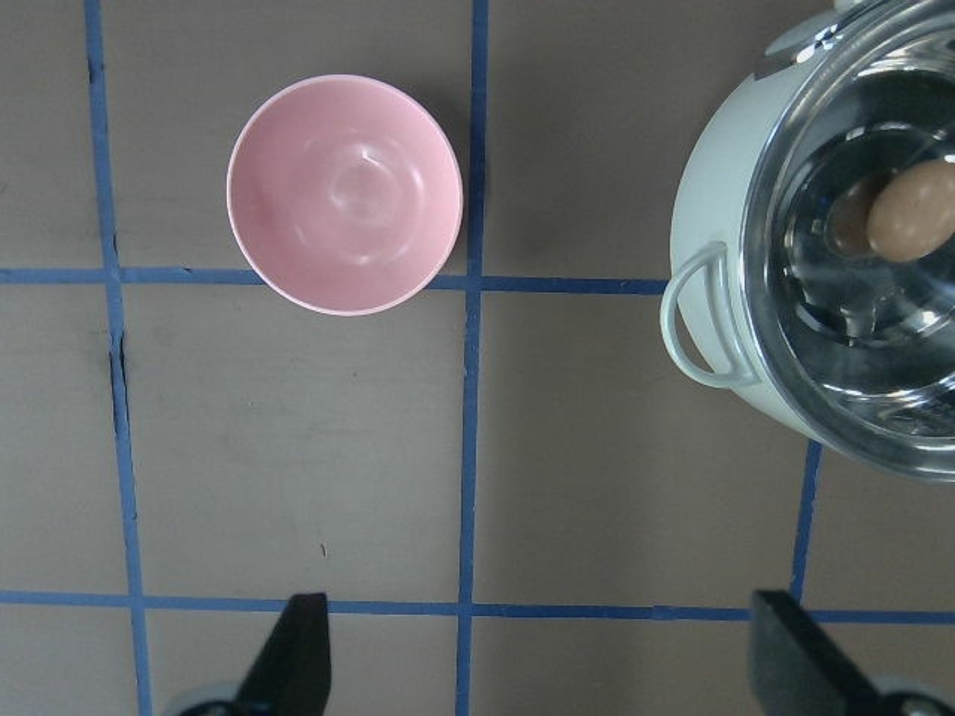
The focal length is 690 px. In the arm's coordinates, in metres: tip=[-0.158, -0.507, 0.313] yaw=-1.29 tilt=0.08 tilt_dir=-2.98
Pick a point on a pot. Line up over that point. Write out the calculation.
Pot: pixel (830, 339)
Where the gripper would land: (504, 361)
Error right in the image ≈ 0.196 m
Error up in the image ≈ 0.022 m
Image right, in the arm's axes = (cos(yaw), sin(yaw)) = (cos(-1.29), sin(-1.29)) = (0.277, -0.961)
Image up, in the arm's axes = (-sin(yaw), cos(yaw)) = (0.961, 0.277)
Move = error right × image right + error up × image up = 0.196 × (0.277, -0.961) + 0.022 × (0.961, 0.277) = (0.075, -0.182) m
New position = tip + move = (-0.158, -0.507) + (0.075, -0.182) = (-0.083, -0.689) m
Distance to move = √(0.075² + (-0.182)²) = 0.197 m
Lined up before moving (within 0.02 m)? 0.197 ≥ 0.02, so no
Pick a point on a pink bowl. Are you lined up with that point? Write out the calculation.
Pink bowl: pixel (343, 185)
Where the gripper would land: (504, 361)
Error right in the image ≈ -0.103 m
Error up in the image ≈ 0.116 m
Image right, in the arm's axes = (cos(yaw), sin(yaw)) = (cos(-1.29), sin(-1.29)) = (0.277, -0.961)
Image up, in the arm's axes = (-sin(yaw), cos(yaw)) = (0.961, 0.277)
Move = error right × image right + error up × image up = -0.103 × (0.277, -0.961) + 0.116 × (0.961, 0.277) = (0.083, 0.131) m
New position = tip + move = (-0.158, -0.507) + (0.083, 0.131) = (-0.075, -0.376) m
Distance to move = √(0.083² + 0.131²) = 0.155 m
Lined up (within 0.02 m)? 0.155 ≥ 0.02, so no
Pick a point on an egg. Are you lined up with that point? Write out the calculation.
Egg: pixel (910, 223)
Where the gripper would land: (504, 361)
Error right in the image ≈ 0.221 m
Error up in the image ≈ 0.091 m
Image right, in the arm's axes = (cos(yaw), sin(yaw)) = (cos(-1.29), sin(-1.29)) = (0.277, -0.961)
Image up, in the arm's axes = (-sin(yaw), cos(yaw)) = (0.961, 0.277)
Move = error right × image right + error up × image up = 0.221 × (0.277, -0.961) + 0.091 × (0.961, 0.277) = (0.149, -0.187) m
New position = tip + move = (-0.158, -0.507) + (0.149, -0.187) = (-0.009, -0.694) m
Distance to move = √(0.149² + (-0.187)²) = 0.239 m
Lined up (within 0.02 m)? 0.239 ≥ 0.02, so no
